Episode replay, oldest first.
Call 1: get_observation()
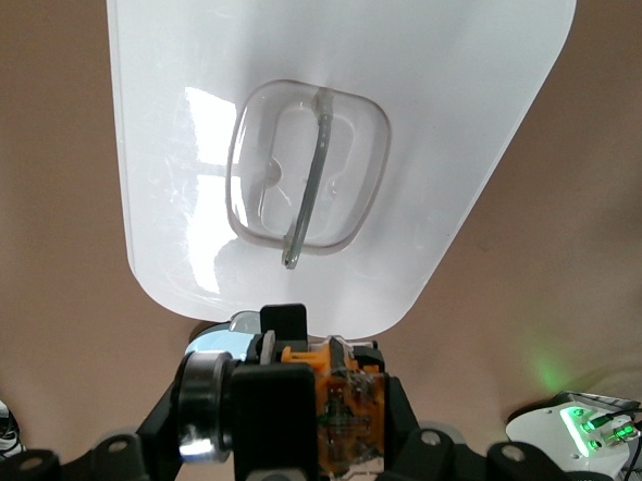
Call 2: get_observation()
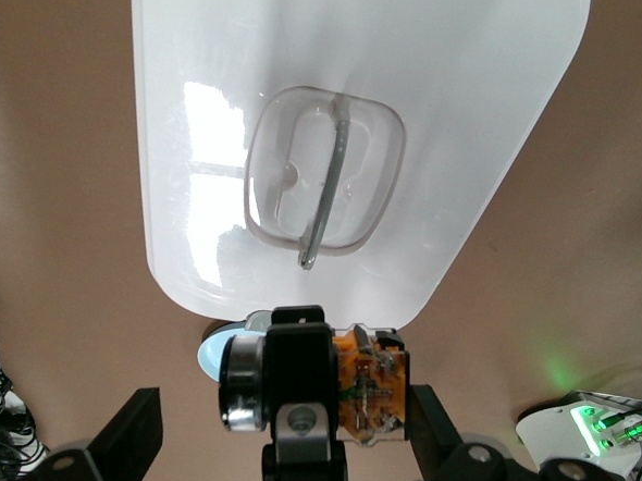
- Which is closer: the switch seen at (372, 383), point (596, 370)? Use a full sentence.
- Of the switch seen at (372, 383) and point (596, 370), nearest the camera position is the switch seen at (372, 383).
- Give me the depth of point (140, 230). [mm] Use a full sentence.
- The depth of point (140, 230) is 512 mm.
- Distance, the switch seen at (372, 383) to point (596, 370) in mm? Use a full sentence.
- Measured point to point, the switch seen at (372, 383) and point (596, 370) are 755 mm apart.
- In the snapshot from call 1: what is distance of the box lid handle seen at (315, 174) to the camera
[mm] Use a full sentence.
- The distance from the camera to the box lid handle seen at (315, 174) is 259 mm.
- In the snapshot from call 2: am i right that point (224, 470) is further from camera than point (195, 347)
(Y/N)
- Y
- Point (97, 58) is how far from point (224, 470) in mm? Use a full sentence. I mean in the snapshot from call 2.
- The 3D distance between point (224, 470) and point (97, 58) comes to 988 mm.
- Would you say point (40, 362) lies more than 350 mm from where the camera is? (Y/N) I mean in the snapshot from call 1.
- Y
